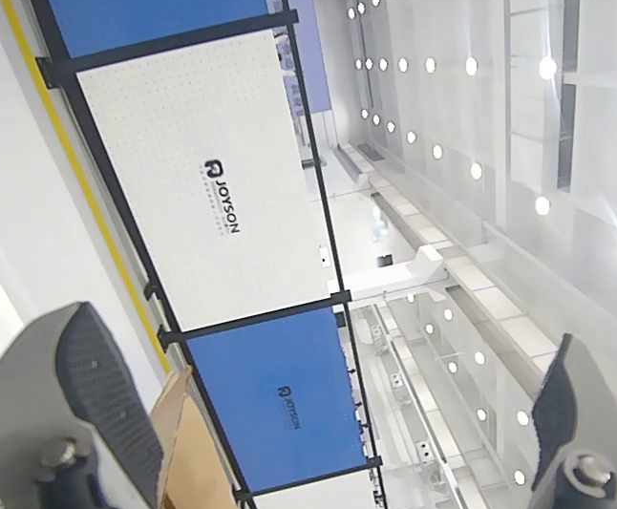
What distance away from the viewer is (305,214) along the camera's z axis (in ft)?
9.101

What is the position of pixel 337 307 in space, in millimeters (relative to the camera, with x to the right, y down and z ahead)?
(197, 353, 3004)

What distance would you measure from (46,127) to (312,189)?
1655 mm

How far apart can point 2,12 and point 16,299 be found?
1.318m

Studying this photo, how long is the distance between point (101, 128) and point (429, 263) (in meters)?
5.306

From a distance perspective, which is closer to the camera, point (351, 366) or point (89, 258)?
point (89, 258)

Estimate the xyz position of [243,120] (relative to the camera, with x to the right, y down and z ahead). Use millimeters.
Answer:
(-346, -710, 2566)

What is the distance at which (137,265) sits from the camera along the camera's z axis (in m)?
2.870

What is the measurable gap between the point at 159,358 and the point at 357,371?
1337mm

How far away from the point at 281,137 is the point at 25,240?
1.363 m

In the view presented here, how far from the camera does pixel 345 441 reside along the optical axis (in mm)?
3424

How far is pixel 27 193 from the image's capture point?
77.92 inches

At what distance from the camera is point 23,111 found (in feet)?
6.952

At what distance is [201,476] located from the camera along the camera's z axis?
1.849 feet

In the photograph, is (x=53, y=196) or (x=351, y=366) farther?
(x=351, y=366)

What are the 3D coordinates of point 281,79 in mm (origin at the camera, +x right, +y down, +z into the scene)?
(-138, -901, 2503)

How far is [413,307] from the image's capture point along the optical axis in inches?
294.25

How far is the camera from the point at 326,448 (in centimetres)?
343.1

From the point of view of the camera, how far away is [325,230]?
2.814m

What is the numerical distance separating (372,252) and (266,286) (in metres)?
4.479
